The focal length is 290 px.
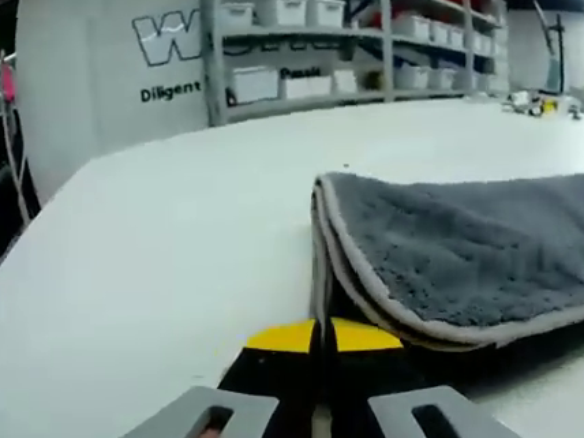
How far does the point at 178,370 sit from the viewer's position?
5.16 inches

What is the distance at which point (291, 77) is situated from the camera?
2538mm

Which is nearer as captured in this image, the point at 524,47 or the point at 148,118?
the point at 148,118

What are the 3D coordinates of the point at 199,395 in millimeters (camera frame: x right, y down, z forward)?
(-27, 50, 68)

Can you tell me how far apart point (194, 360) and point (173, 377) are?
1.5 centimetres

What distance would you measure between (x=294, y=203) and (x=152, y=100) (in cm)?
235.1

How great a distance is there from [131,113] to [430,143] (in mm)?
2366

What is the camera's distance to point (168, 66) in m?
2.03

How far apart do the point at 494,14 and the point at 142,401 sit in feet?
18.36

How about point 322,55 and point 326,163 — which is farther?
point 322,55

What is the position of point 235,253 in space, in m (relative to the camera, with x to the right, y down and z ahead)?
(-0.045, 0.028, 0.228)

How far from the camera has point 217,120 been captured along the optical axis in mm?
2295

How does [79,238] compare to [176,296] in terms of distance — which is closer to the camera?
[176,296]

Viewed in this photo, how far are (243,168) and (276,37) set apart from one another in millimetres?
2425

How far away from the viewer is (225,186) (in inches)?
14.39

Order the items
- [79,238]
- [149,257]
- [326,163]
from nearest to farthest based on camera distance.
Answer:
[149,257] → [79,238] → [326,163]

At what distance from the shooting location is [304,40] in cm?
242.0

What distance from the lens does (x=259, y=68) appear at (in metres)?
2.03

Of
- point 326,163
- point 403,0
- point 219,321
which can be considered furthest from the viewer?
point 403,0

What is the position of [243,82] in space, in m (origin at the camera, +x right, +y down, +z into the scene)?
(-0.390, -1.035, 2.030)

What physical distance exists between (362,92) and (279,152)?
2.22 m

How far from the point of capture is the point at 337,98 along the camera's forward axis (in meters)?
2.34

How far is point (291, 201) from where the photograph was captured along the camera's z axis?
30.4 cm
